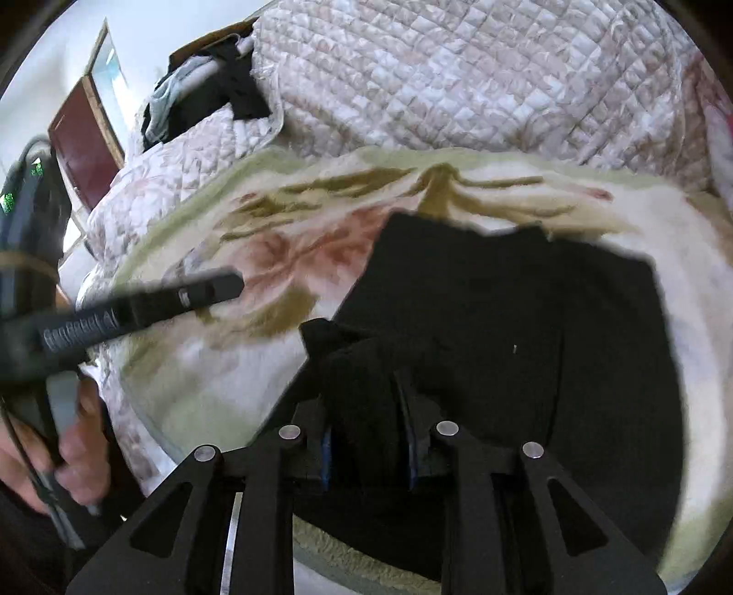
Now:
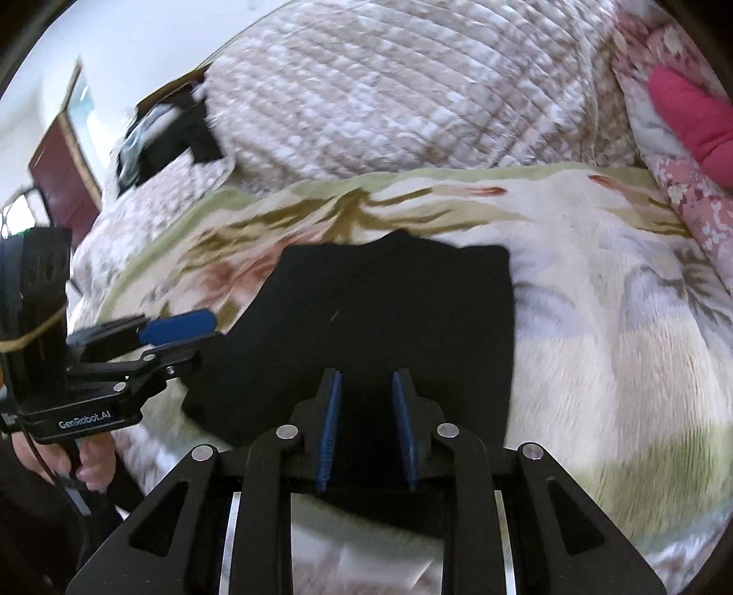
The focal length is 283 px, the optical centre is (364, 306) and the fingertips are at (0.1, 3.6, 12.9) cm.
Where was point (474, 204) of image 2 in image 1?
[595, 206]
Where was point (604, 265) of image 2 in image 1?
[716, 303]
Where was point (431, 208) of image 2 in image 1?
[553, 202]
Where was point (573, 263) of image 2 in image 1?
[690, 295]
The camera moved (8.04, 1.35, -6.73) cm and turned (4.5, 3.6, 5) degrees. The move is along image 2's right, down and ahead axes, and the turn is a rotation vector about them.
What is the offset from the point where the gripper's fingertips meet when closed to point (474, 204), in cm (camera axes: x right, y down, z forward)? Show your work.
Same point in image 1: (595, 206)
Lens distortion: too large to triangulate
Depth ~ 27.7 cm
Right of the camera ~ 12.0 cm
Down from the camera ~ -11.2 cm
From the fingertips = (right, down, depth) - fingertips = (12.0, -11.2, 27.7) - (0.1, 3.6, 12.9) = (11.9, -14.8, 14.8) cm
Would closing now pinch that exact spot? no
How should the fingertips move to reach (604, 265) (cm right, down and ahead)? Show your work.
Same point in image 1: (716, 303)
Lens distortion: too large to triangulate
Depth ~ 16.6 cm
Right of the camera ~ 19.5 cm
Down from the camera ~ -3.4 cm
From the fingertips = (right, down, depth) - fingertips = (19.5, -3.4, 16.6) - (0.1, 3.6, 12.9) = (19.4, -7.0, 3.7) cm
Would closing now pinch that exact spot? no
